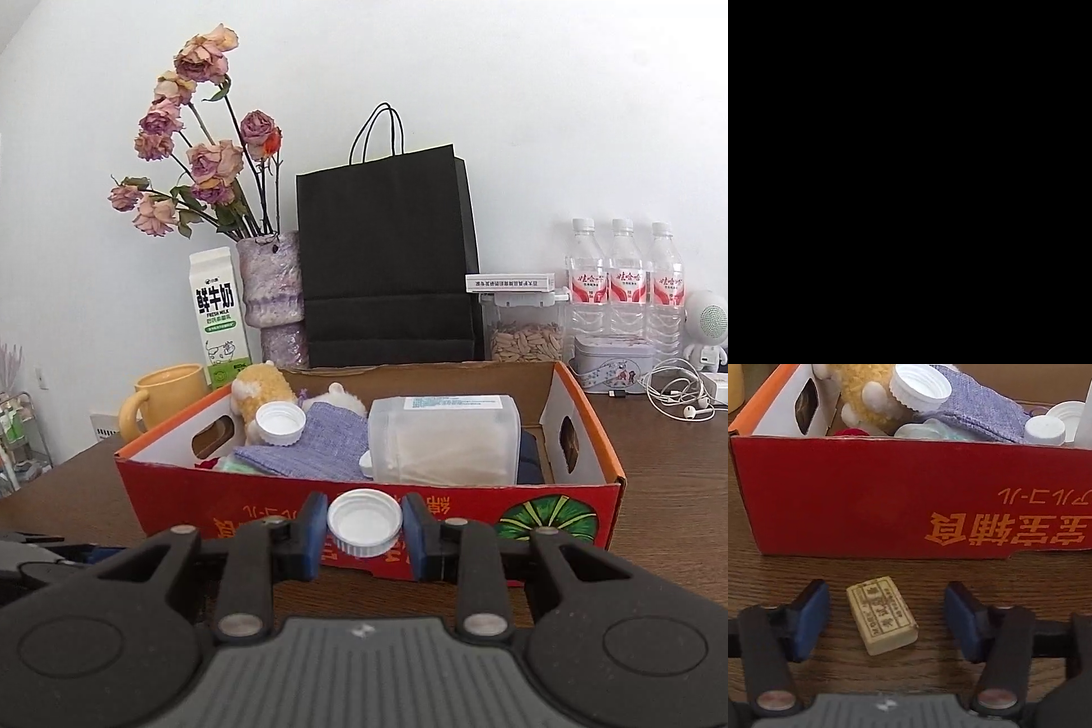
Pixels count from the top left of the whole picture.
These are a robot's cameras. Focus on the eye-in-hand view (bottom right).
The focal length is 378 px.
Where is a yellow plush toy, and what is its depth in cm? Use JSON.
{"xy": [857, 375], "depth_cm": 26.2}
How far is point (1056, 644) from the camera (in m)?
0.092
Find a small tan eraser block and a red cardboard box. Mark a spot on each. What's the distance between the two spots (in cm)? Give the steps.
Small tan eraser block: pixel (883, 615), depth ≈ 15.1 cm
Red cardboard box: pixel (966, 509), depth ≈ 16.8 cm
Gap in the image plane ≈ 5.7 cm
Depth gap = 16.8 - 15.1 = 1.7 cm
Distance = √(gap in the image plane² + depth gap²) = √(5.7² + 1.7²) = 5.9 cm
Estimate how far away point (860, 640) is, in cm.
15.4
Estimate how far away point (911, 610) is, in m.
0.167
